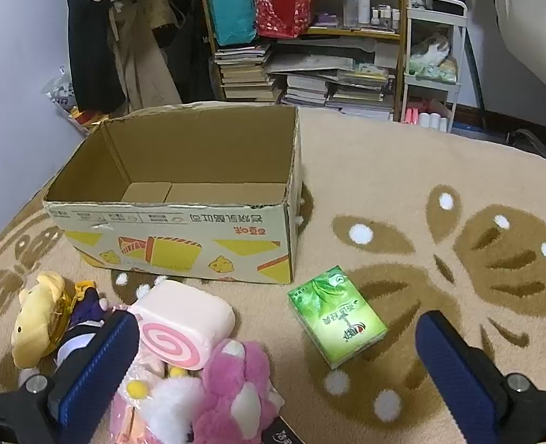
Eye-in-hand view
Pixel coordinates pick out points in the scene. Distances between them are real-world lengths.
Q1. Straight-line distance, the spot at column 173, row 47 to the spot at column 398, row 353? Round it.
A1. 124 centimetres.

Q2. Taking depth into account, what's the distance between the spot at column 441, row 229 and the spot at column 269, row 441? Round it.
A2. 27 centimetres.

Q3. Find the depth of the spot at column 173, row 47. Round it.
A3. 109 centimetres.

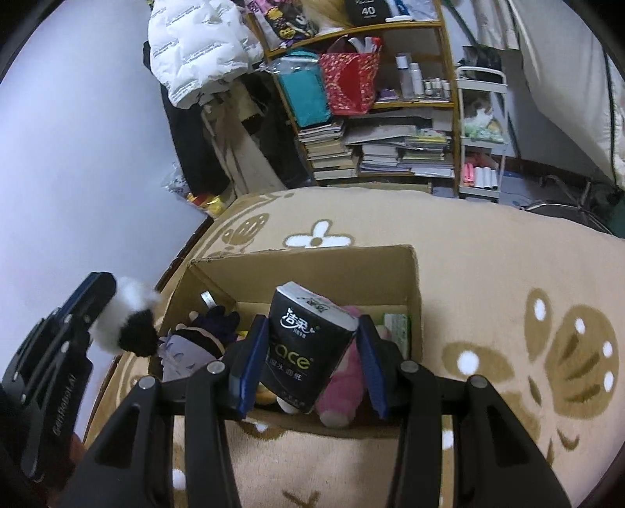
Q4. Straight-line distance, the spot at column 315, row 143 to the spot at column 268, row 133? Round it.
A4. 24 centimetres.

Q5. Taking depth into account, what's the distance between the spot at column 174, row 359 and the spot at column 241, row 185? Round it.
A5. 103 centimetres.

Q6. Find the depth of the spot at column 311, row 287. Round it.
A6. 26 centimetres.

